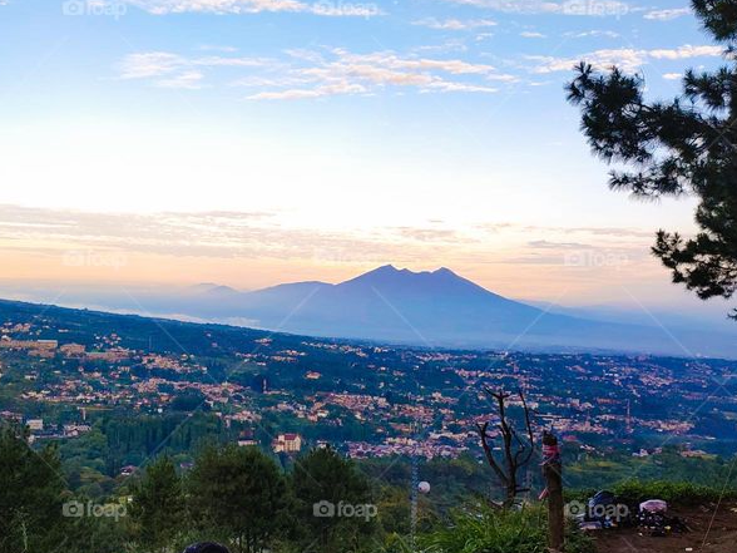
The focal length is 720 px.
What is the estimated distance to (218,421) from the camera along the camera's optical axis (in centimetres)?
2084

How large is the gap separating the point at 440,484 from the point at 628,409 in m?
7.07

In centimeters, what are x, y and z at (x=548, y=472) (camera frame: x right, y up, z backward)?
(148, -162, -591)

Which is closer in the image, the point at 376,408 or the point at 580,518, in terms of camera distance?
the point at 580,518

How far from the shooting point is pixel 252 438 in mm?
19360

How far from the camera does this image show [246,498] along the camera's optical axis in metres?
18.7

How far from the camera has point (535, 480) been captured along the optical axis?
886 centimetres

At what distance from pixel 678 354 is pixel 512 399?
88.9 feet

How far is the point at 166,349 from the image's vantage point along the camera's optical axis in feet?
88.3

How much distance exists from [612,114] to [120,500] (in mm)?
12158

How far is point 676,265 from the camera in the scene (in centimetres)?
1036

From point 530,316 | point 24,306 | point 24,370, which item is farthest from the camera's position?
point 530,316

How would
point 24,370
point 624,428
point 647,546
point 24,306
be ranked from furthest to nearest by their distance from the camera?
point 24,306 → point 24,370 → point 624,428 → point 647,546

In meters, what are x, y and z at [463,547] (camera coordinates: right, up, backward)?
(0.91, -2.63, -6.82)

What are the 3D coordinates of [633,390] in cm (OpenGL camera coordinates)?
(690, -302, -1903)

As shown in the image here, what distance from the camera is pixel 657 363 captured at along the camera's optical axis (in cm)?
2635

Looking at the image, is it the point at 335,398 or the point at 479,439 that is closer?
the point at 479,439

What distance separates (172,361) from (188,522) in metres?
8.37

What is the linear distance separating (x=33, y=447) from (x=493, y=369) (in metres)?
12.7

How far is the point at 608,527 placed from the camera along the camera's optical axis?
823 cm

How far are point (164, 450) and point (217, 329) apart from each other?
453 inches

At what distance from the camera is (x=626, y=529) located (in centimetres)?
822

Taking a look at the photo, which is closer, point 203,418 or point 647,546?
point 647,546
